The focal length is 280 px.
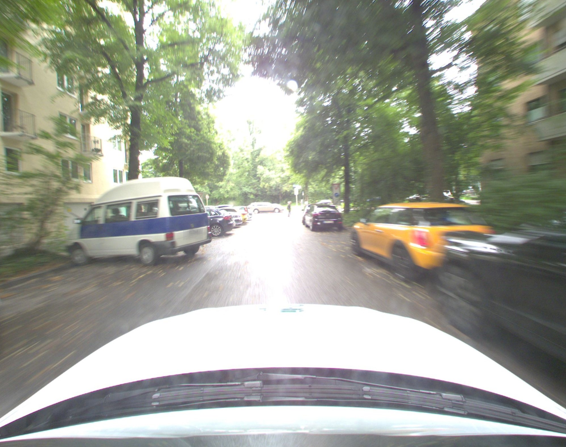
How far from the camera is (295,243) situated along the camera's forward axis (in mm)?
10090

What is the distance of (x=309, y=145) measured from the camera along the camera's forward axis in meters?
19.3

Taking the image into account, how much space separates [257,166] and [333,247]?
7073cm

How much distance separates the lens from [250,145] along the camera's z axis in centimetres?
6820

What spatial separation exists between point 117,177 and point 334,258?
72.4 ft

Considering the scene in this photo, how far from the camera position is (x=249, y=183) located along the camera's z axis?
76.9m

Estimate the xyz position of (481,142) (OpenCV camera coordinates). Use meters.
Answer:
(11.44, -4.62, 15.82)

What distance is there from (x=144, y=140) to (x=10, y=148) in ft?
20.5

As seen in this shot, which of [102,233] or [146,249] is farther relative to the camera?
[102,233]

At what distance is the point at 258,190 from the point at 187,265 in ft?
233

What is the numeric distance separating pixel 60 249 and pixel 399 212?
32.1 ft

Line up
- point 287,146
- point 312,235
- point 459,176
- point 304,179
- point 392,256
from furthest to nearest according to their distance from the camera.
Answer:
point 304,179 > point 287,146 > point 459,176 > point 312,235 > point 392,256

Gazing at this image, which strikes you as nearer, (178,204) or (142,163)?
(178,204)

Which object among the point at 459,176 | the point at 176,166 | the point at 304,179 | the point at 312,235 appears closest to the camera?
the point at 312,235

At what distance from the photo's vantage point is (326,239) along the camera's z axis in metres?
11.0

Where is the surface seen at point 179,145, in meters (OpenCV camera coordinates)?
(-7.81, -5.81, 20.16)

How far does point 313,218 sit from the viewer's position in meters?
14.7

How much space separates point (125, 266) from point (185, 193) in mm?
2554

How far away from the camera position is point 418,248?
491 centimetres

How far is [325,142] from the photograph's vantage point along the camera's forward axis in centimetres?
2013

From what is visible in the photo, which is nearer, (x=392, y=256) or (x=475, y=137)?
(x=392, y=256)

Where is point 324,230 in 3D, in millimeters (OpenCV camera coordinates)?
(2235, 352, 15114)

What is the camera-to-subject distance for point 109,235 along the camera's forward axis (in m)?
7.77
